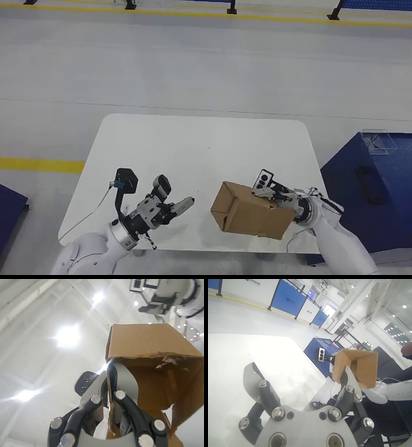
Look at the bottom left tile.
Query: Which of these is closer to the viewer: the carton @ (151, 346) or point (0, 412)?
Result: The carton @ (151, 346).
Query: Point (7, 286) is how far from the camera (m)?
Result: 2.88 metres.
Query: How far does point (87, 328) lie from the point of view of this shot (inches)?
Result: 157 inches.
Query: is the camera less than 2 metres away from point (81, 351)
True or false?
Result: False.
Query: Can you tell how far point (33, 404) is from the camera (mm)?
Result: 3453 millimetres.
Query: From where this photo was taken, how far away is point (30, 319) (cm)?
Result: 339 centimetres.
